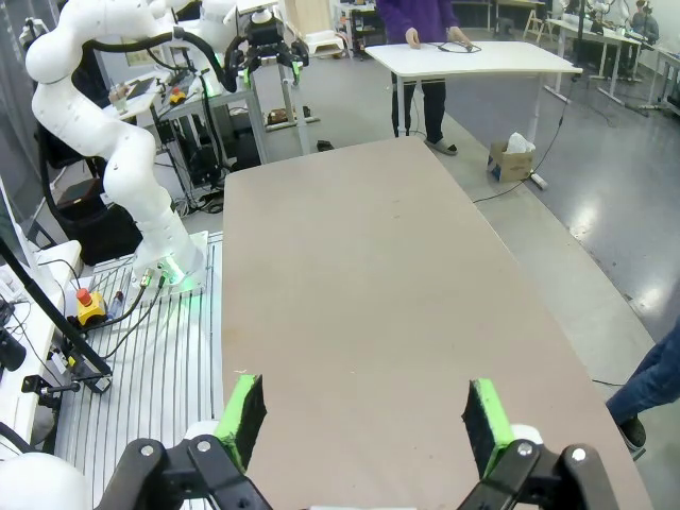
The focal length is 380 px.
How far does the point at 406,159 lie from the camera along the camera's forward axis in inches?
40.59

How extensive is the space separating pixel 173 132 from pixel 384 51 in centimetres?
139.6

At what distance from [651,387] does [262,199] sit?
4.318 feet

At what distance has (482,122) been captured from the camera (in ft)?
10.140

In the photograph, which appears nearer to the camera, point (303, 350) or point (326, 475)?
point (326, 475)

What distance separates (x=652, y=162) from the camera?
2542 mm

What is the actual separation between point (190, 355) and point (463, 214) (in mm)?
716

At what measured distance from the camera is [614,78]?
367.1 cm

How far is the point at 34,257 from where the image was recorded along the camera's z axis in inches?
30.35

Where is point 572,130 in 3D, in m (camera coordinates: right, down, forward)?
(2.187, -1.295, 2.966)

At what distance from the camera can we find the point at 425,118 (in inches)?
102.20

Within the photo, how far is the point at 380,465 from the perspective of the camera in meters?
0.485

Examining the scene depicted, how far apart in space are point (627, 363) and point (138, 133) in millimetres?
2083

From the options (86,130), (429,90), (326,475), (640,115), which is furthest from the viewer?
(640,115)

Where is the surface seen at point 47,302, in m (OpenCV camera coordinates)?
(-0.501, 0.060, 0.510)

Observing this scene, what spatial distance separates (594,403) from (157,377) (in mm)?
884

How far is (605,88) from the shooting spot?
3.820 m

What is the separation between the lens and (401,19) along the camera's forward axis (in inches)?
77.85

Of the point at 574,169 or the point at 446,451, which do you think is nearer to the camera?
the point at 446,451

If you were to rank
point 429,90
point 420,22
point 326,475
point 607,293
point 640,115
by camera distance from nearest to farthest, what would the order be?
point 326,475
point 607,293
point 420,22
point 429,90
point 640,115

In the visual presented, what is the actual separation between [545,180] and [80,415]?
288.9cm

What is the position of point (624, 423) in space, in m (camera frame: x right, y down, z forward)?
(1.154, 0.637, 1.147)
